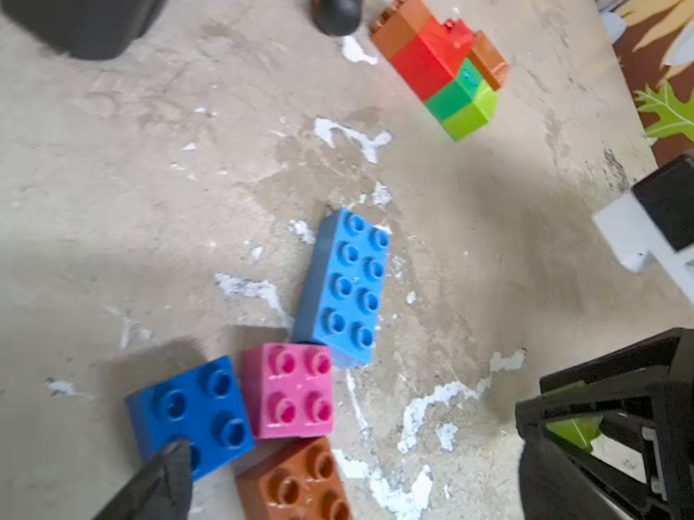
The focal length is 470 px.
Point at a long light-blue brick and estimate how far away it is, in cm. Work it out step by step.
Location: (345, 288)
Edges: (331, 350), (355, 214)
Span in pixels = √((355 − 331)² + (350 − 214)²) = 138 px
Real span ≈ 6.2 cm
Depth = focal length × real span ÷ span in pixels = 470 × 6.2 ÷ 138 = 21.1 cm
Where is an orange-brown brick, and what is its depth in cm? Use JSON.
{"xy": [295, 505], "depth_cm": 16.0}
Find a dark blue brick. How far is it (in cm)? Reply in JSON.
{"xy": [191, 417], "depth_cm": 15.3}
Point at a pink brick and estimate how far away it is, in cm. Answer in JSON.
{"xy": [290, 389], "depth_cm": 17.8}
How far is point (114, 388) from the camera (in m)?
0.160
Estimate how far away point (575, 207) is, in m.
0.442
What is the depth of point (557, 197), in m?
0.424
